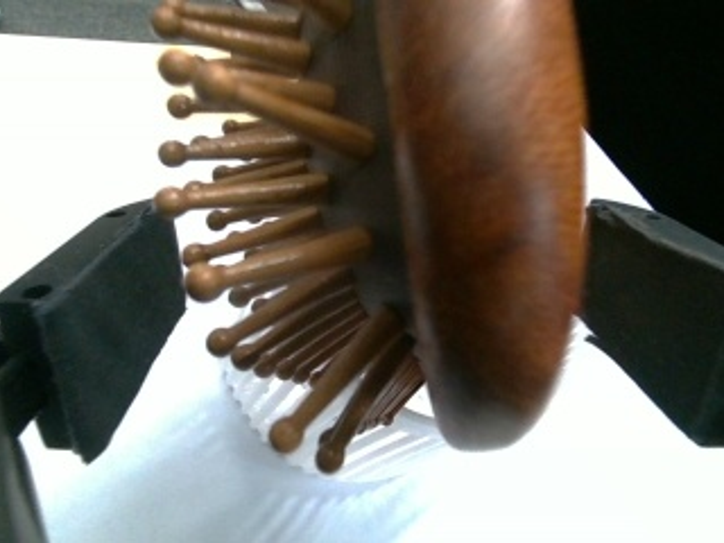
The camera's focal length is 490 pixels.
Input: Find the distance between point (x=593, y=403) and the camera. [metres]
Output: 0.298
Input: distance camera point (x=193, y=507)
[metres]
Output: 0.171
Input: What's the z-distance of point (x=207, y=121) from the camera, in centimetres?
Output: 28.9
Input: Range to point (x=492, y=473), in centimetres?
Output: 23.8
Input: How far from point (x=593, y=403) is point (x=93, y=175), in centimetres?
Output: 30.2
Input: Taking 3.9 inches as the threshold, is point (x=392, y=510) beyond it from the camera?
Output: yes
